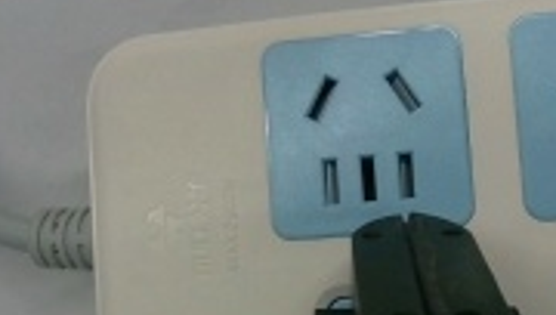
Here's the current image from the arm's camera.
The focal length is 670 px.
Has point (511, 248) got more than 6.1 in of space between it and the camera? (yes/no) no
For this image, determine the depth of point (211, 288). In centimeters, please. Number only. 11.6
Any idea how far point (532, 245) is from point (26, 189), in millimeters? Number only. 113
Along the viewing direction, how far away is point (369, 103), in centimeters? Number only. 11.4
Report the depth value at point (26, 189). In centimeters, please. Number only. 16.0
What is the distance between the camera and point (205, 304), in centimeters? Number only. 11.5
